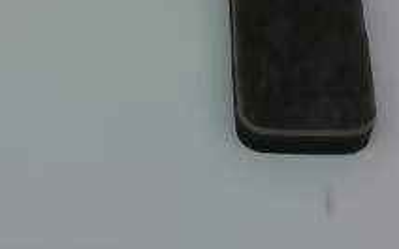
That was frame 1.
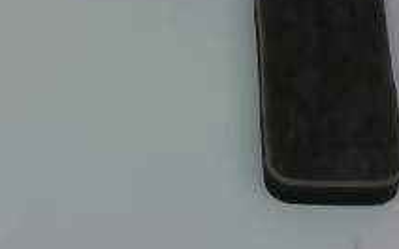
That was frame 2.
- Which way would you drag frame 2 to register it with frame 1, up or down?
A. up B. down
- A
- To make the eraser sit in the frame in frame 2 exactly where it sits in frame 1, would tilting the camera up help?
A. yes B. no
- B
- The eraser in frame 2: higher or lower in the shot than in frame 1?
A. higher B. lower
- B
